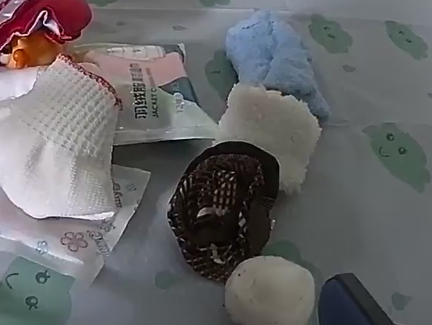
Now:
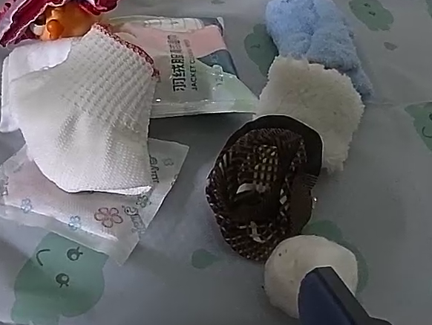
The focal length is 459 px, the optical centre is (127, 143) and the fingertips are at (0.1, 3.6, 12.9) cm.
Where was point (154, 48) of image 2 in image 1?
[117, 77]
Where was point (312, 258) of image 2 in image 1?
[271, 278]
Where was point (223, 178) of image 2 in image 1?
[183, 202]
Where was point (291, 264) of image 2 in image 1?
[249, 283]
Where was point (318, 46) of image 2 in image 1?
[276, 72]
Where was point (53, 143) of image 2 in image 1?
[20, 170]
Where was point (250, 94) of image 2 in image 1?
[210, 121]
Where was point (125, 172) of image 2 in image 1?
[89, 198]
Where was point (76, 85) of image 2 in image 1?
[41, 115]
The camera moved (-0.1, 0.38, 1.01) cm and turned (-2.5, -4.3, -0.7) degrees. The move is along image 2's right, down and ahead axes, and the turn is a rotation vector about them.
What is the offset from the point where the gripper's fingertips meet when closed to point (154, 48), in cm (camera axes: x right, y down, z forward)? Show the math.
In image 1: (117, 77)
Lens distortion: small
Corrected for the turn = (117, 77) rotated by (2.5, 4.3, 0.7) degrees = (152, 56)
Shift in y = 56 - 48 = 8 px, too small to triangulate
Estimated depth ≈ 29.3 cm
Right of the camera = (x - centre x) * depth / focal length = (154 - 127) * 29.3 / 459 = 1.7 cm
Down from the camera = (y - centre y) * depth / focal length = (48 - 143) * 29.3 / 459 = -6.1 cm
From the fingertips = (right, down, depth) - fingertips = (1.7, -6.1, 29.3) - (0.1, 3.6, 12.9) = (1.6, -9.7, 16.4) cm
Between the fingers? no
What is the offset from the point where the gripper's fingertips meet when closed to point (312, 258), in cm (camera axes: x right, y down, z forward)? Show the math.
In image 1: (271, 278)
Lens distortion: too large to triangulate
Estimated depth ≈ 18.4 cm
Right of the camera ≈ 8.1 cm
Down from the camera ≈ 5.0 cm
From the fingertips = (right, down, depth) - fingertips = (8.1, 5.0, 18.4) - (0.1, 3.6, 12.9) = (8.0, 1.4, 5.5) cm
Between the fingers? no
